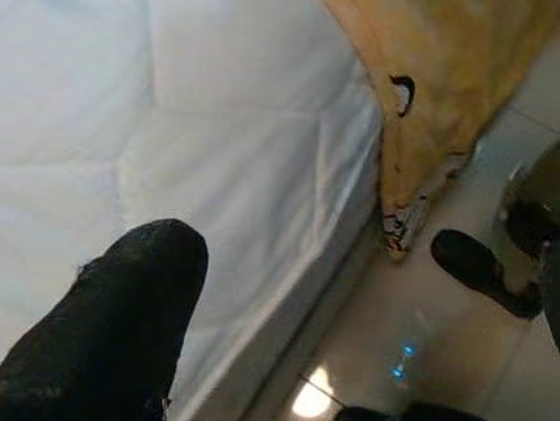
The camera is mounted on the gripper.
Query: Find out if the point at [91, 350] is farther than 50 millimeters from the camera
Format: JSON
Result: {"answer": true}
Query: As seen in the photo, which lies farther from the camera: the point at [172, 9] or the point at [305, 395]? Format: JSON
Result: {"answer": "point at [305, 395]"}
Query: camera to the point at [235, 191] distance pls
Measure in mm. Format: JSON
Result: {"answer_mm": 293}
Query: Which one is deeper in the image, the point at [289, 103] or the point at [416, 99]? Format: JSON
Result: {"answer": "point at [416, 99]"}
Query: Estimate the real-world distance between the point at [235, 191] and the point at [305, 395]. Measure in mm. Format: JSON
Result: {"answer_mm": 573}
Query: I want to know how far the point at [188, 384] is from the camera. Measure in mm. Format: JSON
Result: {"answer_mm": 304}
